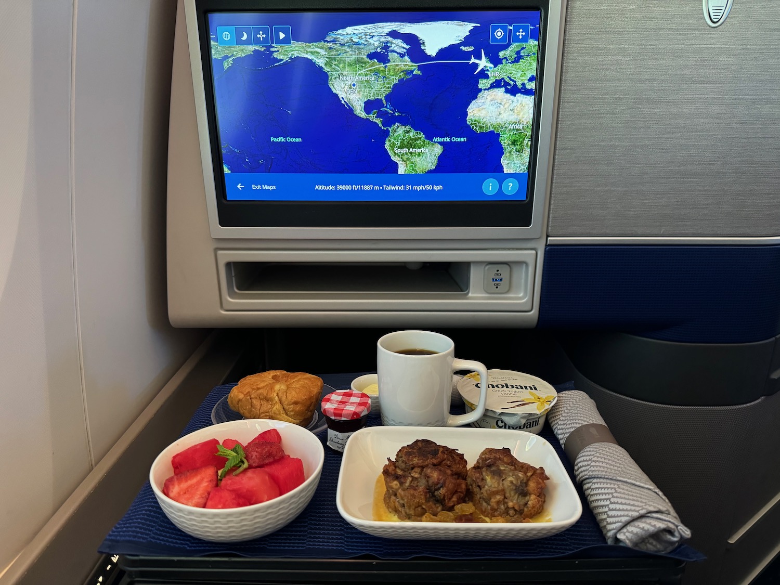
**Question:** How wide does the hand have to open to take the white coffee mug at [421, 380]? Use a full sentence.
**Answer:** The breadth of the white coffee mug at [421, 380] is about 10.9 centimetres.

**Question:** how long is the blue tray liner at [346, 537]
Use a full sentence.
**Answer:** The length of the blue tray liner at [346, 537] is about 43.4 centimetres.

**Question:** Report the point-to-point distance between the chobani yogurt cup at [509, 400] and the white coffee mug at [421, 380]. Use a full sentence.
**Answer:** A straight line from the chobani yogurt cup at [509, 400] to the white coffee mug at [421, 380] would be 10.3 centimetres long.

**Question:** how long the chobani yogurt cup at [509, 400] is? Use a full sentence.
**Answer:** Based on the photo, the length of the chobani yogurt cup at [509, 400] is estimated at 9.0 centimetres.

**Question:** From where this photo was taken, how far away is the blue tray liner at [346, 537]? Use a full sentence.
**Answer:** The range from the camera to the blue tray liner at [346, 537] is 50.6 centimetres.

